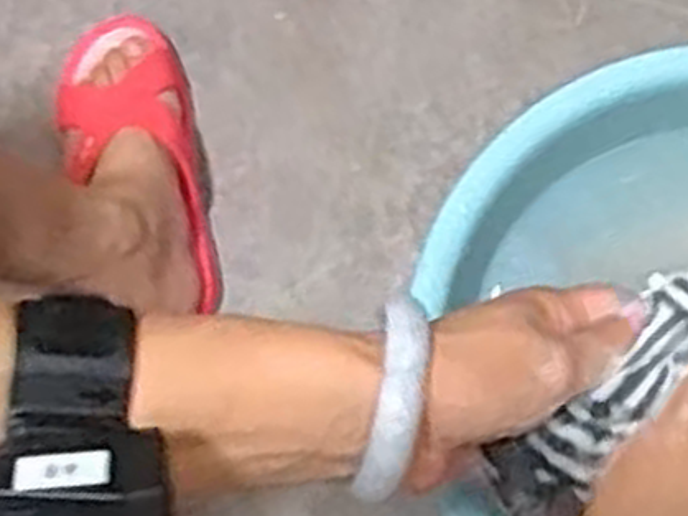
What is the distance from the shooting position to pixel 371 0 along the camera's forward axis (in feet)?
3.274

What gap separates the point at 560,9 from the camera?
970 mm

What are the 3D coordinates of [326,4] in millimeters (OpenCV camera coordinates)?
(-13, -197, 1001)

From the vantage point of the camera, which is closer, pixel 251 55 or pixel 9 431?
pixel 9 431

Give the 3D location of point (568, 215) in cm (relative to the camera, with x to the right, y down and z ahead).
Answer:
(11.2, -2.1, 63.1)

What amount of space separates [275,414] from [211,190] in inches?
22.01

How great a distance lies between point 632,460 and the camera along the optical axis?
446 mm

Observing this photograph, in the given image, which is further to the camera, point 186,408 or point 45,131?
point 45,131

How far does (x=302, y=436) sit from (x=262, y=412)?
1.6 cm

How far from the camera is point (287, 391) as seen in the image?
0.421 meters

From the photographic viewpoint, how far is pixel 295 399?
0.422m

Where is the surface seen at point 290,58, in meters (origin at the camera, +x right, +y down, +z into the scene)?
(-0.040, -0.153, 0.993)

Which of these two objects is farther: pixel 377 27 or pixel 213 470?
pixel 377 27

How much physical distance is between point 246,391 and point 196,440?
2.3 centimetres

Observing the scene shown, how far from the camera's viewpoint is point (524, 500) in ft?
1.525

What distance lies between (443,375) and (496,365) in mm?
19

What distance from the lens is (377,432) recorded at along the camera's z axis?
417 mm

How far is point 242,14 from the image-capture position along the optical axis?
1003 mm

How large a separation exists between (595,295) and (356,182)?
496 mm

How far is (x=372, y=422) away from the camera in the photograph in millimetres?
418
